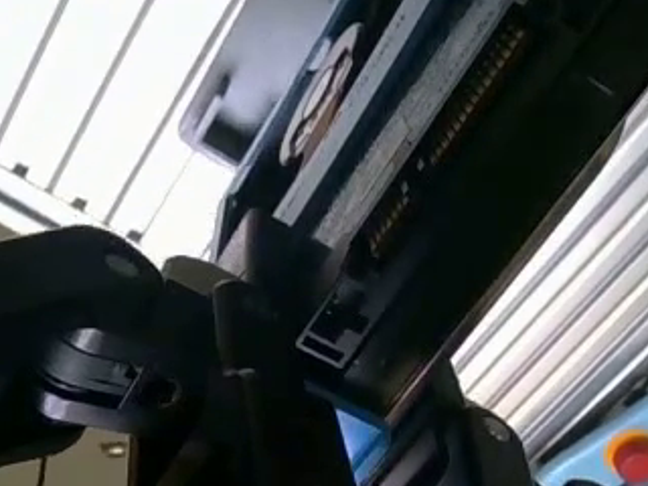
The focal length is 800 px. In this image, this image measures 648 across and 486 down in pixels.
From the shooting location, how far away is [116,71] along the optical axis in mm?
473

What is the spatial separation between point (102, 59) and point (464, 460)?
0.410 meters

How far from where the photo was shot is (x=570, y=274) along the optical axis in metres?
0.535

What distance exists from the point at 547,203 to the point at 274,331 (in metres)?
0.043

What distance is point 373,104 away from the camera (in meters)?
0.142

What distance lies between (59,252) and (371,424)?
0.055 metres

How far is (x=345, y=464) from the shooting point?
89mm

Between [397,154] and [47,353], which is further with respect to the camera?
[397,154]

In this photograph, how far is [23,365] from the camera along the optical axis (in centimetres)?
9.3

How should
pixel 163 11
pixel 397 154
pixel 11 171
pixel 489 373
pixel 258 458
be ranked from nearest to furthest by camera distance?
1. pixel 258 458
2. pixel 397 154
3. pixel 163 11
4. pixel 11 171
5. pixel 489 373

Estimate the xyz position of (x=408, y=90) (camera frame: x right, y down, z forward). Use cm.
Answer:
(1.4, -2.5, 13.5)

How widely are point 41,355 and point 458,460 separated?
0.060 metres

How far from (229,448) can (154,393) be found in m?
0.021

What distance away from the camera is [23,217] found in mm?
508

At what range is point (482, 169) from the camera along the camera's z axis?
4.57 inches

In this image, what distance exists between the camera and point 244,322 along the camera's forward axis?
10.7 cm

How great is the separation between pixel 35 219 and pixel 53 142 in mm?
54

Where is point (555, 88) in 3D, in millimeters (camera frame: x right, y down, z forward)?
(31, -21, 112)

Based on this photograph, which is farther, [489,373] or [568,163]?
[489,373]

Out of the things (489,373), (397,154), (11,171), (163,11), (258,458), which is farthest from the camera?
(489,373)

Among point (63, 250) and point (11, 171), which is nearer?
point (63, 250)

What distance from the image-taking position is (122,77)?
47.5cm

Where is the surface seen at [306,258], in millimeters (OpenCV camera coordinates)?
(-3, 3, 138)
